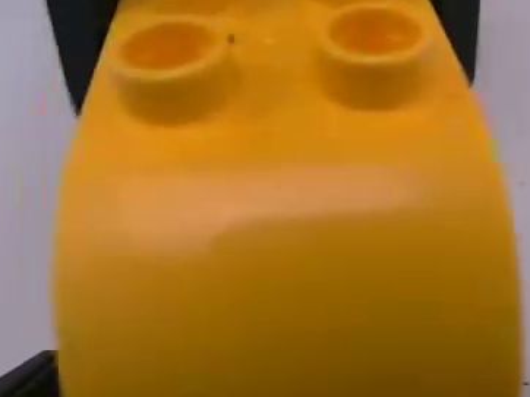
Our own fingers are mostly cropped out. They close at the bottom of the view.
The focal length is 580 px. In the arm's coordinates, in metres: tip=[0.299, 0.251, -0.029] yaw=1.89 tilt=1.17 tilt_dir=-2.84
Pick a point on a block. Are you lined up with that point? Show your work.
Block: pixel (290, 309)
Going straight down, the gripper lands at: (310, 379)
Offset right in the image ≈ -0.003 m
Offset up in the image ≈ -0.017 m (measured in the arm's xy plane; from this camera angle, the point appears above the landing spot)
Image right, in the arm's axes = (cos(yaw), sin(yaw)) = (cos(1.89), sin(1.89)) = (-0.314, 0.949)
Image up, in the arm's axes = (-sin(yaw), cos(yaw)) = (-0.949, -0.314)
Move = offset right · image right + offset up · image up = -0.003 · (-0.314, 0.949) + (-0.017) · (-0.949, -0.314) = (0.017, 0.002) m
Goal = tip + move = (0.299, 0.251) + (0.017, 0.002) = (0.316, 0.253) m
Distance to move = √(0.017² + 0.002²) = 0.017 m
Lined up (within 0.02 m)? 0.017 < 0.02, so yes
